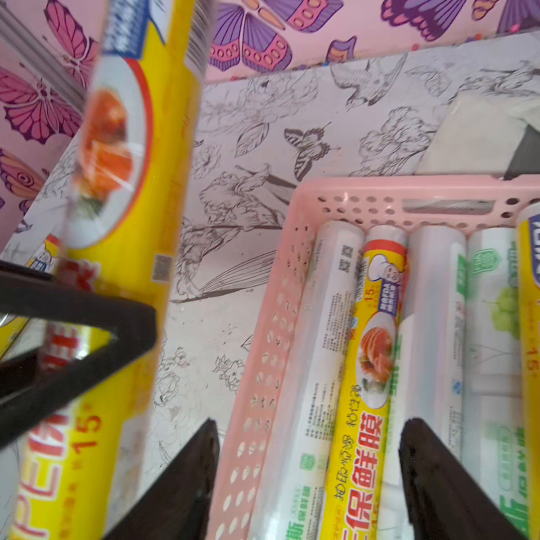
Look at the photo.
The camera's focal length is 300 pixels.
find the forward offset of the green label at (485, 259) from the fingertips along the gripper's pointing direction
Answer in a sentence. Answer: The fingertips would draw even with the green label at (485, 259) after a forward move of 15.1 cm.
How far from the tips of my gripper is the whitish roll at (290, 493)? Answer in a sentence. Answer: The whitish roll at (290, 493) lies roughly 14.9 cm from the fingertips.
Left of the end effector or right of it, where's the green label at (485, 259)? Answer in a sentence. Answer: Compared with the jaws, the green label at (485, 259) is off to the right.
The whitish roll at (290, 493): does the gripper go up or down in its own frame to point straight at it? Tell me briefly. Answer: Move the gripper down.
